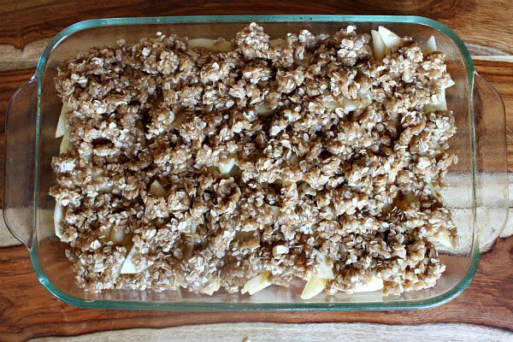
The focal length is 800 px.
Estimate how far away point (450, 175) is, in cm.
62.4
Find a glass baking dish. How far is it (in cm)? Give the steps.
Location: (462, 179)
Edge pixels: (7, 162), (506, 166)
Apparent size = sqrt((506 - 7)^2 + (166 - 162)^2) = 499 px
Physical size: about 39.1 cm
Distance from the camera = focal length * physical size / apparent size = 800 * 39.1 / 499 = 62.7 cm
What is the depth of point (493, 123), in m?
0.642
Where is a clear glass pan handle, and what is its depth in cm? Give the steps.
Location: (489, 162)
Edge pixels: (487, 82), (491, 244)
Apparent size = sqrt((491 - 487)^2 + (244 - 82)^2) = 162 px
Physical size: about 13.0 cm
Distance from the camera = focal length * physical size / apparent size = 800 * 13.0 / 162 = 64.2 cm
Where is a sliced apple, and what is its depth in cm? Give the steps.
Location: (210, 44)
Edge pixels: (187, 42), (232, 47)
Apparent size = sqrt((232 - 187)^2 + (47 - 42)^2) = 45 px
Physical size: about 3.5 cm
Distance from the camera = focal length * physical size / apparent size = 800 * 3.5 / 45 = 62.2 cm
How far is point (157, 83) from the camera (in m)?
0.601
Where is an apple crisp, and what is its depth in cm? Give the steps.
Location: (256, 163)
Edge pixels: (54, 167), (454, 160)
Apparent size = sqrt((454 - 54)^2 + (167 - 160)^2) = 400 px
Physical size: about 29.8 cm
Distance from the camera = focal length * physical size / apparent size = 800 * 29.8 / 400 = 59.6 cm
